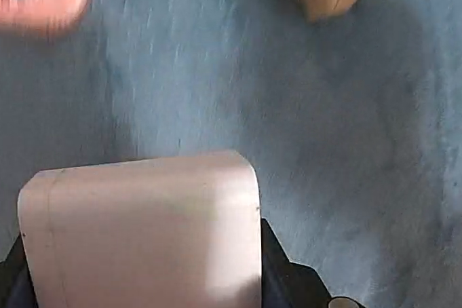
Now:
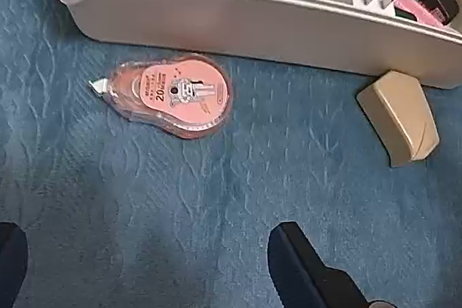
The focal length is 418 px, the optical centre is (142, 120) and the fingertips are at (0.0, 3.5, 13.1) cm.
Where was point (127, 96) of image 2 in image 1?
out of view
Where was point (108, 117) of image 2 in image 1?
out of view
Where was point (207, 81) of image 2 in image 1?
out of view
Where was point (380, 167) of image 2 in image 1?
[294, 22]
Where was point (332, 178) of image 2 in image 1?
[236, 43]
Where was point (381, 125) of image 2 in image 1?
out of view
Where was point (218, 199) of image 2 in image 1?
[101, 94]
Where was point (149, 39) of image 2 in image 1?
out of view
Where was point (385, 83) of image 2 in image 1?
out of view
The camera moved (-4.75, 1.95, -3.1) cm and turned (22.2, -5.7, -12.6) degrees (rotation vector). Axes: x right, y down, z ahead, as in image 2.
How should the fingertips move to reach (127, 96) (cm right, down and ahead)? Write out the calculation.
In image 1: out of view, so can't triangulate
Depth by eye ≈ 22.5 cm
Right of the camera = (x - centre x) · depth / focal length = (127 - 142) · 22.5 / 418 = -0.8 cm
Down from the camera = (y - centre y) · depth / focal length = (96 - 120) · 22.5 / 418 = -1.3 cm
Offset = (right, down, depth) - fingertips = (-0.8, -1.3, 22.5) - (0.0, 3.5, 13.1) = (-0.8, -4.8, 9.4) cm
Between the fingers? no
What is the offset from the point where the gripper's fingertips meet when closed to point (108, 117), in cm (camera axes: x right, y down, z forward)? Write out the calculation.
In image 1: out of view, so can't triangulate
Depth by eye ≈ 23.4 cm
Right of the camera = (x - centre x) · depth / focal length = (108 - 142) · 23.4 / 418 = -1.9 cm
Down from the camera = (y - centre y) · depth / focal length = (117 - 120) · 23.4 / 418 = -0.2 cm
Offset = (right, down, depth) - fingertips = (-1.9, -0.2, 23.4) - (0.0, 3.5, 13.1) = (-1.9, -3.7, 10.3) cm
Between the fingers? no
